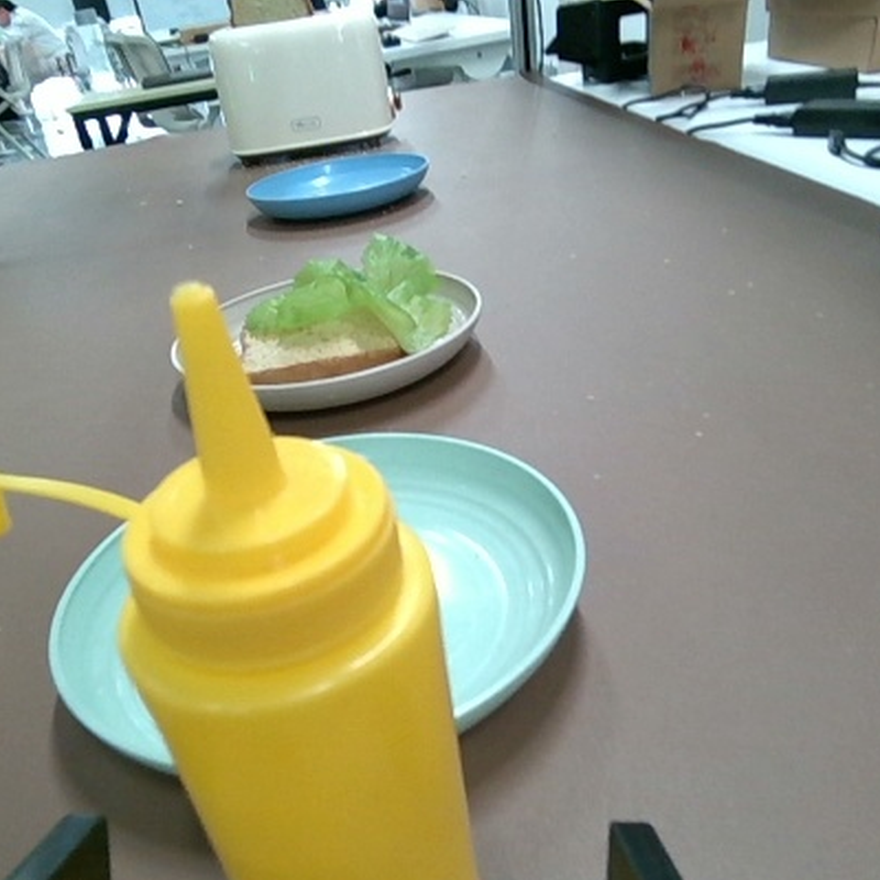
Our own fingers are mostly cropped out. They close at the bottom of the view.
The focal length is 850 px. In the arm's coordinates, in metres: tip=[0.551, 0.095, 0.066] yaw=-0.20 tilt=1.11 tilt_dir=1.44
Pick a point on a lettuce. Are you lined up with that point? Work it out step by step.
Lettuce: at (390, 284)
Where the gripper would land, going straight down: (367, 839)
Gap right in the image ≈ -0.011 m (measured parallel to the ground, though from here the point appears right of the landing spot)
Gap up in the image ≈ 0.440 m
Image right, in the arm's axes = (cos(yaw), sin(yaw)) = (cos(-0.20), sin(-0.20)) = (0.980, -0.199)
Image up, in the arm's axes = (-sin(yaw), cos(yaw)) = (0.199, 0.980)
Move = gap right × image right + gap up × image up = -0.011 × (0.980, -0.199) + 0.440 × (0.199, 0.980) = (0.077, 0.433) m
Goal = tip + move = (0.551, 0.095) + (0.077, 0.433) = (0.628, 0.528) m
Distance to move = √(0.077² + 0.433²) = 0.440 m
Lined up (within 0.02 m)? 0.440 ≥ 0.02, so no
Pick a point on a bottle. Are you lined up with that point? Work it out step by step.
Bottle: at (278, 625)
Where the gripper would land, going straight down: (367, 839)
Gap right in the image ≈ 0.004 m
Gap up in the image ≈ -0.025 m (measured parallel to the ground, though from here the point appears above the landing spot)
Image right, in the arm's axes = (cos(yaw), sin(yaw)) = (cos(-0.20), sin(-0.20)) = (0.980, -0.199)
Image up, in the arm's axes = (-sin(yaw), cos(yaw)) = (0.199, 0.980)
Move = gap right × image right + gap up × image up = 0.004 × (0.980, -0.199) + (-0.025) × (0.199, 0.980) = (-0.001, -0.025) m
Goal = tip + move = (0.551, 0.095) + (-0.001, -0.025) = (0.550, 0.070) m
Distance to move = √((-0.001)² + (-0.025)²) = 0.025 m
Lined up (within 0.02 m)? 0.025 ≥ 0.02, so no
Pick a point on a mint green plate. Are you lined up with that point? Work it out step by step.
Mint green plate: at (498, 531)
Where the gripper would land, going straight down: (367, 839)
Gap right in the image ≈ 0.036 m
Gap up in the image ≈ 0.187 m
Image right, in the arm's axes = (cos(yaw), sin(yaw)) = (cos(-0.20), sin(-0.20)) = (0.980, -0.199)
Image up, in the arm's axes = (-sin(yaw), cos(yaw)) = (0.199, 0.980)
Move = gap right × image right + gap up × image up = 0.036 × (0.980, -0.199) + 0.187 × (0.199, 0.980) = (0.072, 0.176) m
Goal = tip + move = (0.551, 0.095) + (0.072, 0.176) = (0.623, 0.271) m
Distance to move = √(0.072² + 0.176²) = 0.190 m
Lined up (within 0.02 m)? 0.190 ≥ 0.02, so no
